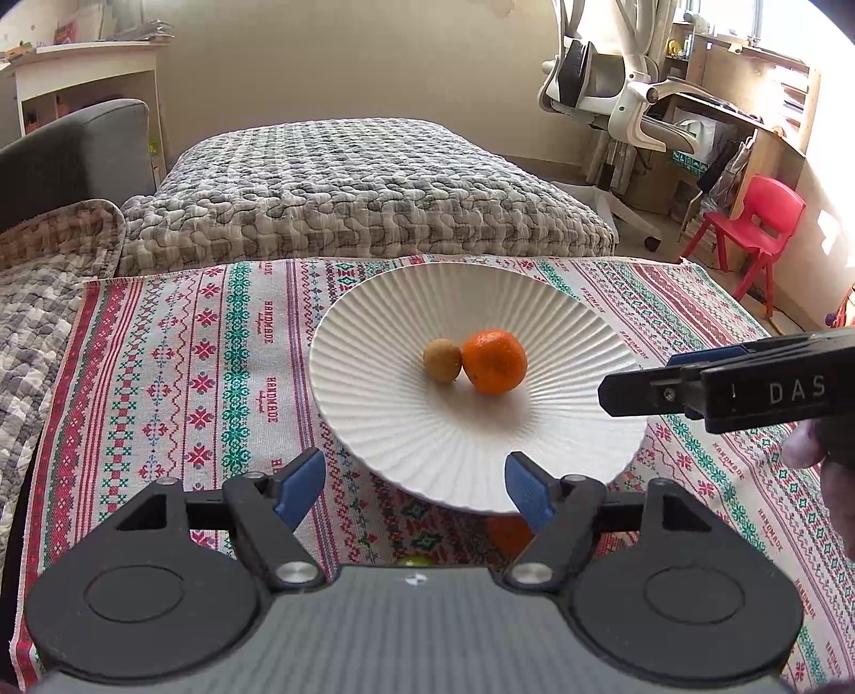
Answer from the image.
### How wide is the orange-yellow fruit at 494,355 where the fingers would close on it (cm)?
Approximately 4 centimetres.

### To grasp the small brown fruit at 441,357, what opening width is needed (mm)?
Somewhere near 24 millimetres.

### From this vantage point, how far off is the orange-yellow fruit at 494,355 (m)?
About 0.24 metres from the camera.

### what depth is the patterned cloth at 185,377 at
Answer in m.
Estimated at 0.24 metres.

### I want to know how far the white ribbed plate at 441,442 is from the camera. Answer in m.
Its depth is about 0.22 metres.

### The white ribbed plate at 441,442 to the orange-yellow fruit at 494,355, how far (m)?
Just about 0.06 metres.

